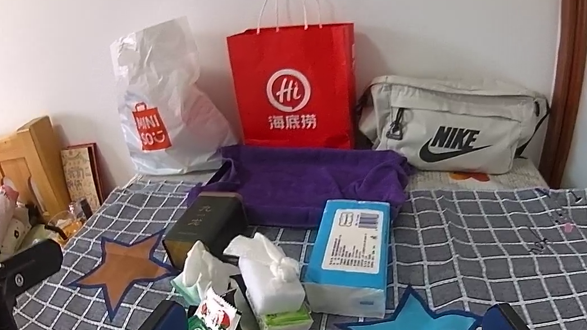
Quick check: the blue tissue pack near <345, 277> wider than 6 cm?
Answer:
yes
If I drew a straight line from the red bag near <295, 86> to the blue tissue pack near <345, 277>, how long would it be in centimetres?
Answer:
40.6 cm
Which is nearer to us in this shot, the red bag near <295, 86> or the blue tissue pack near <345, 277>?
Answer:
the blue tissue pack
